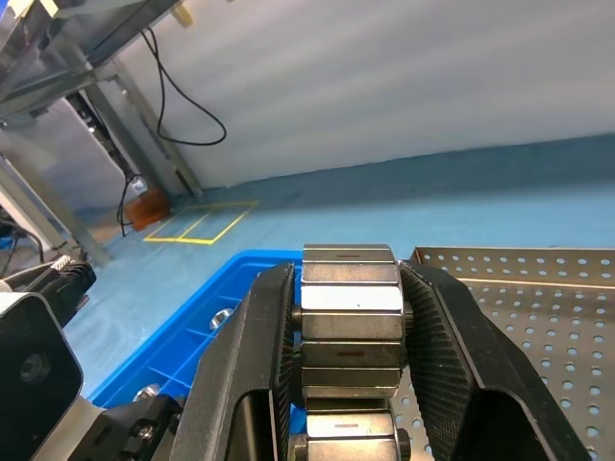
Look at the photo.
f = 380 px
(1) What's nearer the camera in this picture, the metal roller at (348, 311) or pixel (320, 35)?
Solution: metal roller at (348, 311)
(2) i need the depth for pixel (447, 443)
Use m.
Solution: 0.07
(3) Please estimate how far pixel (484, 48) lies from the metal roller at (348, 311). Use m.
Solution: 0.55
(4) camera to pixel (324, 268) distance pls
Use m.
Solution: 0.09
